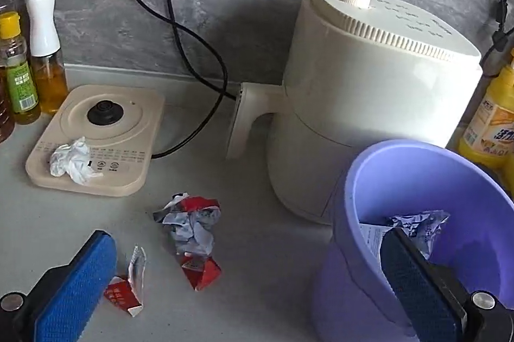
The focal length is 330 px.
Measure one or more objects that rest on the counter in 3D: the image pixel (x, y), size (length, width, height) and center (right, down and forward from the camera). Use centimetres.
- red torn wrapper: [200, 272], [3.9, 2.7, 3.4], [-5.9, 9.9, 33.1] cm
- red silver crumpled wrapper: [189, 219], [8.2, 5.9, 5.8], [-5.9, 7.3, 34.0] cm

